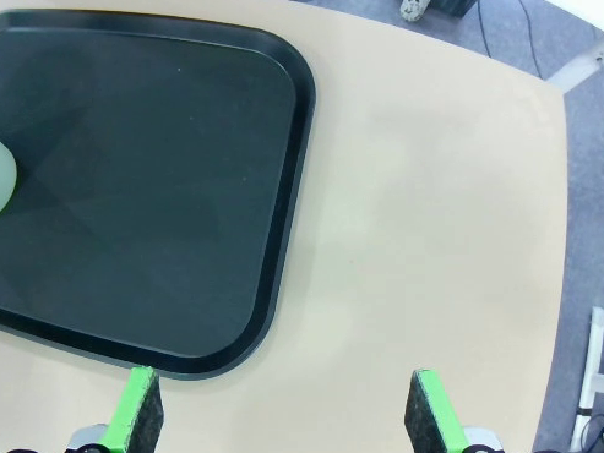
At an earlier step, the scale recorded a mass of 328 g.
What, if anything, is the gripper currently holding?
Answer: Nothing
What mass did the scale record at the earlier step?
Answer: 328 g
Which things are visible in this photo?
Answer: A dark tray, a pale green object, a beige table, gripper fingers, cables and the floor
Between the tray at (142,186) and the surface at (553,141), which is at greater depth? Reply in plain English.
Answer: The surface at (553,141) is farther.
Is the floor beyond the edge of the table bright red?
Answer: No, the floor beyond the table is bluish grey.
